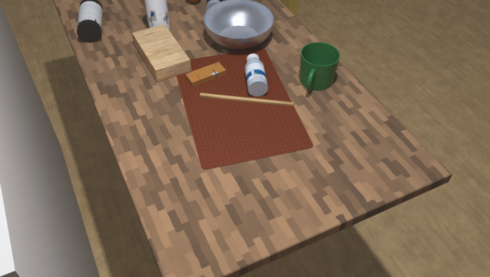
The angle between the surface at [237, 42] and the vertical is 9°.
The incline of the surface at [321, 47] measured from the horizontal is 87°.
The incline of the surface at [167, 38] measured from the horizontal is 0°.
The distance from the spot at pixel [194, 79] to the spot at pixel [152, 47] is 140 mm.
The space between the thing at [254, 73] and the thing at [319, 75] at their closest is 81 mm.
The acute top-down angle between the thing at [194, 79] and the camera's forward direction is 58°.
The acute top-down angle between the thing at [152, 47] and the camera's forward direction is 29°.
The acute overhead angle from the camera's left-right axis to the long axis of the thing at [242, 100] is 8°.
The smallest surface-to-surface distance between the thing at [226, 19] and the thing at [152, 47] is 77 mm.
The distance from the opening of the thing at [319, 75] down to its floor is 72 mm.
